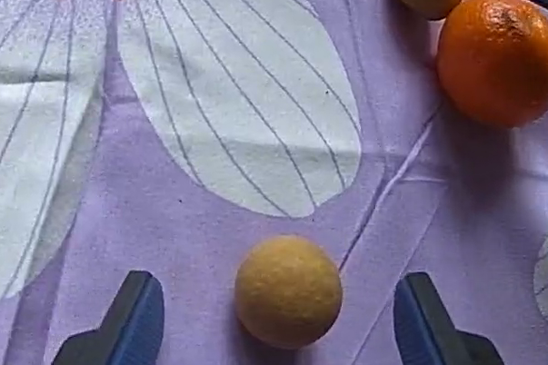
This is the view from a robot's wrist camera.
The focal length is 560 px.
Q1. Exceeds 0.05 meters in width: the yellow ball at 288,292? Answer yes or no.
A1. no

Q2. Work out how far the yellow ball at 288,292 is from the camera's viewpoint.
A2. About 4.8 inches from the camera.

